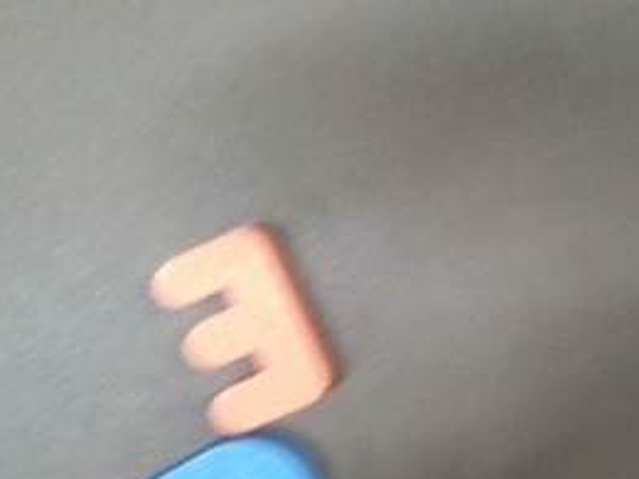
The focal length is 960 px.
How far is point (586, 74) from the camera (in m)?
0.157
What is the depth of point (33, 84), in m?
0.162
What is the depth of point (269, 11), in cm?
15.8
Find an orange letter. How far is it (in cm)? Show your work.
Location: (266, 327)
Endpoints: (204, 245), (283, 417)
Apparent span = √((283 - 204)² + (417 - 245)²) = 189 px
Real span ≈ 3.2 cm
Depth = focal length · real span / apparent span = 960 · 3.2 / 189 = 16.3 cm
